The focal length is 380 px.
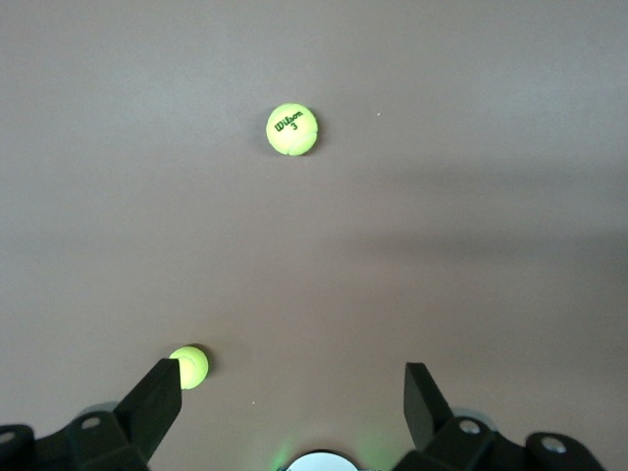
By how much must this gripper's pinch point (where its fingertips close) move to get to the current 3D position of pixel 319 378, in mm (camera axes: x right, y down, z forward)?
(14, 179, 496)

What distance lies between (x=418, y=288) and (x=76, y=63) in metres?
0.61

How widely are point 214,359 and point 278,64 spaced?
0.49 meters

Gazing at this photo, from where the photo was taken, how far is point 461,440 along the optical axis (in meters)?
0.10

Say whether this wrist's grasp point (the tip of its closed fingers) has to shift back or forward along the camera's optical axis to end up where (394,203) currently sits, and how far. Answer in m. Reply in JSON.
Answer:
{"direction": "forward", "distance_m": 0.408}

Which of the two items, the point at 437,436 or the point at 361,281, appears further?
the point at 361,281

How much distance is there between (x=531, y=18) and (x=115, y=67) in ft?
1.88

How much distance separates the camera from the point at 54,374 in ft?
2.24

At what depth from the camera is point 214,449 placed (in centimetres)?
71.4

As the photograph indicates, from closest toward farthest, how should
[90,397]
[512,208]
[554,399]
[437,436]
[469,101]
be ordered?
1. [437,436]
2. [469,101]
3. [512,208]
4. [554,399]
5. [90,397]

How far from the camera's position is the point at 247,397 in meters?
0.68

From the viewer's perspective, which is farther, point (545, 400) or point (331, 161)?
point (545, 400)

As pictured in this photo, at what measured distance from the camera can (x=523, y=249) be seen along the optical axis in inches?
22.91

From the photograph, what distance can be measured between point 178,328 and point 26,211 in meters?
0.30

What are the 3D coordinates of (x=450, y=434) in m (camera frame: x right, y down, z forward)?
(0.038, 0.055, 0.106)

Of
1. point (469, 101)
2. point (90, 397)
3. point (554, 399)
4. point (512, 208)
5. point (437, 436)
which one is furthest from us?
point (90, 397)

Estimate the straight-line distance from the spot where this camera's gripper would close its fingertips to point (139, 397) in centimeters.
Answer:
6.4

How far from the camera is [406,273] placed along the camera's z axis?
0.60 meters

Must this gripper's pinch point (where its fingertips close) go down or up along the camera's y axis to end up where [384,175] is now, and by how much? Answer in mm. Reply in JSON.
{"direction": "up", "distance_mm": 158}

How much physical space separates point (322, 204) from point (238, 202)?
0.419 feet

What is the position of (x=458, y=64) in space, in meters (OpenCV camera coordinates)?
(0.194, -0.240, 0.516)

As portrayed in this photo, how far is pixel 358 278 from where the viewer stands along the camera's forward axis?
1.990 ft

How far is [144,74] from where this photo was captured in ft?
1.77

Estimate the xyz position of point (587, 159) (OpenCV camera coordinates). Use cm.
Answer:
(38.9, -11.6, 54.2)

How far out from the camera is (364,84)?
20.83 inches

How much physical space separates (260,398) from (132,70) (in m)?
0.57

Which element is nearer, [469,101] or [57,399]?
[469,101]
